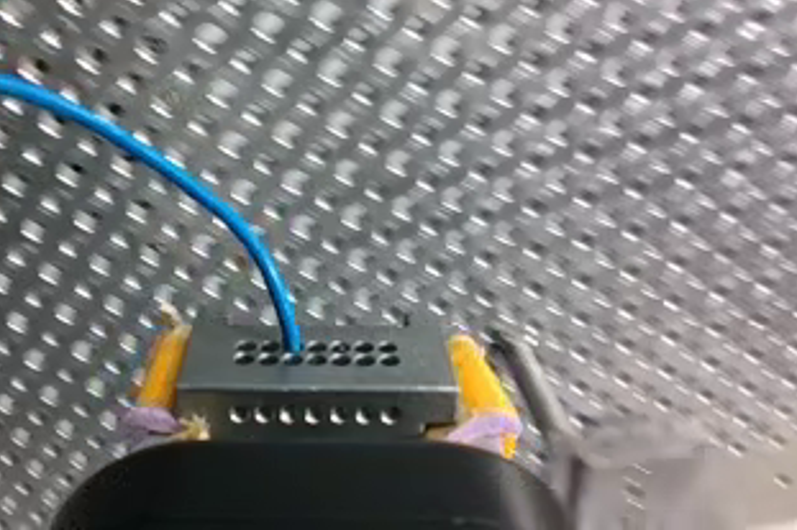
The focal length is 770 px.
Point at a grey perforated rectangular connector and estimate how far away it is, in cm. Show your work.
Pixel: (367, 387)
Edges: (180, 380), (454, 384)
Size in pixels = sqrt((454 - 180)^2 + (384 - 380)^2) = 274 px
Physical size: about 4.0 cm
Depth = focal length * physical size / size in pixels = 770 * 4.0 / 274 = 11.2 cm
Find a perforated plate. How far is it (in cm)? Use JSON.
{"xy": [511, 108], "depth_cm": 28.4}
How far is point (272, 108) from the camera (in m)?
0.277
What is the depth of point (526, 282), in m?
0.323
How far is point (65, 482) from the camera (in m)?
0.361
